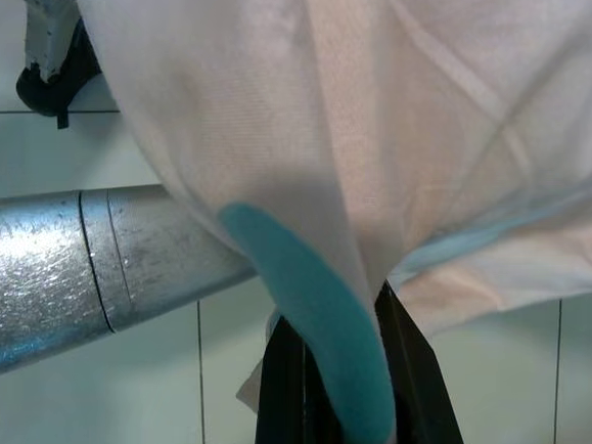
* **depth reading for the cloth at column 364, row 122:** 76 millimeters
* **pixel column 6, row 71-pixel column 286, row 86 closer to camera:** pixel column 286, row 86
* **farther from viewpoint pixel column 257, row 60 vs pixel column 474, row 310:** pixel column 474, row 310
* **camera range to pixel column 270, row 163:** 65 millimeters
* **pixel column 353, row 126 camera distance:** 75 millimeters
* **pixel column 357, row 148 z distance from camera:** 75 millimeters
* **3D distance between pixel column 474, row 310 and the cloth at column 364, row 122:** 99 millimeters
